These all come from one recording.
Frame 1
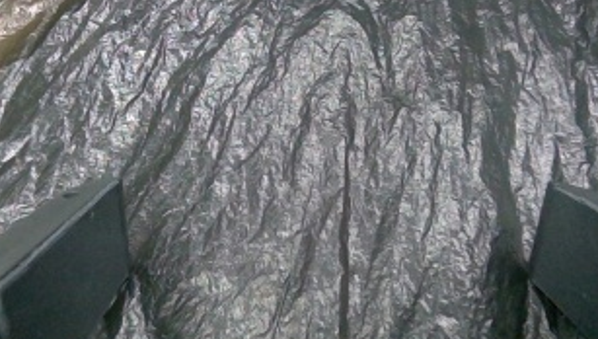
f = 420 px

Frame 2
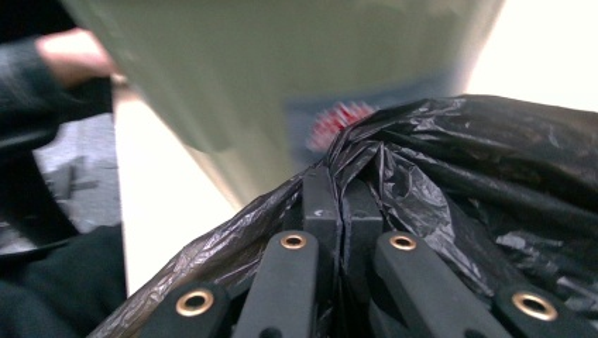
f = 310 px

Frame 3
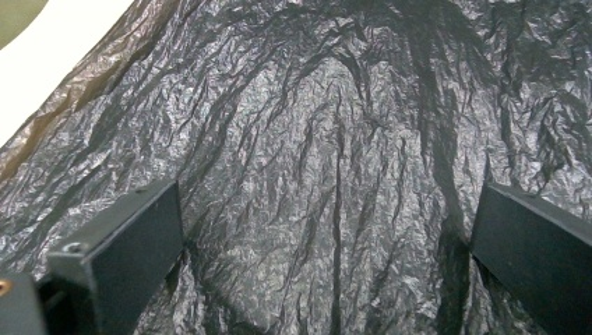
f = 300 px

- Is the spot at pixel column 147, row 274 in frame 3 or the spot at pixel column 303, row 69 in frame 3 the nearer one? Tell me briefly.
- The spot at pixel column 147, row 274 in frame 3 is closer.
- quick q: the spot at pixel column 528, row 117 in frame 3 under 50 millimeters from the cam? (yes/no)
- No
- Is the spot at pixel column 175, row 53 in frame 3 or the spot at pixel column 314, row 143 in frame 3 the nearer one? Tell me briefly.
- The spot at pixel column 314, row 143 in frame 3 is in front.
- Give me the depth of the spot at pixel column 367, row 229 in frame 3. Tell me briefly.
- I'd say 106 millimeters.
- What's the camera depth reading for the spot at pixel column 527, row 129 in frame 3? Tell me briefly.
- Around 122 millimeters.
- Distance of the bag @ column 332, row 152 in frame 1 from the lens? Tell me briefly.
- Close to 129 millimeters.
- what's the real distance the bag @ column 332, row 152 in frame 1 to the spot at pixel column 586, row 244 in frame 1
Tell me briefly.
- They're about 69 millimeters apart.
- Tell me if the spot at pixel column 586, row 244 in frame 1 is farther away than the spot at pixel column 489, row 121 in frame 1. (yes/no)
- No
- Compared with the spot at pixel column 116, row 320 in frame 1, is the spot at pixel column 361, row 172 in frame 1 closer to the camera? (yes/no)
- No
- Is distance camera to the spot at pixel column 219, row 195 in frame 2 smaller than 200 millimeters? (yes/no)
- No
